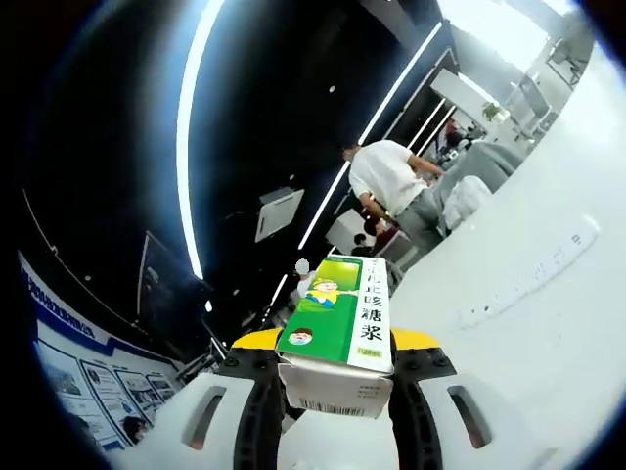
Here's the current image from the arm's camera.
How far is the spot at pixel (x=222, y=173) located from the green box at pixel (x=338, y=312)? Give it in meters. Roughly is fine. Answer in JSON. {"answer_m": 2.7}
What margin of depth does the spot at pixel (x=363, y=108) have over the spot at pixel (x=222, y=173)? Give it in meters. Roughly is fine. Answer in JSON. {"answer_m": 1.1}
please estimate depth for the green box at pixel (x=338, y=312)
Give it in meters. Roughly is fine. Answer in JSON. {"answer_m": 0.1}
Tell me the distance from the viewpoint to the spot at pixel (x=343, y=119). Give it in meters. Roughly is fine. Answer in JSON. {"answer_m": 3.3}
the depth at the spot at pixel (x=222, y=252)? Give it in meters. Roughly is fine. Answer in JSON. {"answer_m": 3.3}
